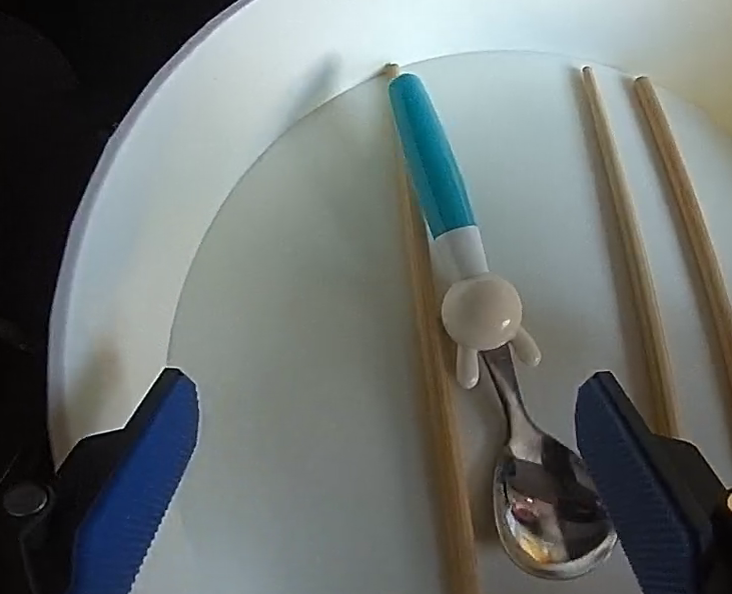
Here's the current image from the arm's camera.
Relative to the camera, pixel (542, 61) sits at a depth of twenty-two centimetres.
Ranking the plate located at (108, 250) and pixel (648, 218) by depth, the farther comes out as pixel (648, 218).
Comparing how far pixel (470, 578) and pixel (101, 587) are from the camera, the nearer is pixel (101, 587).
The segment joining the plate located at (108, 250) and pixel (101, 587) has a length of eight centimetres.
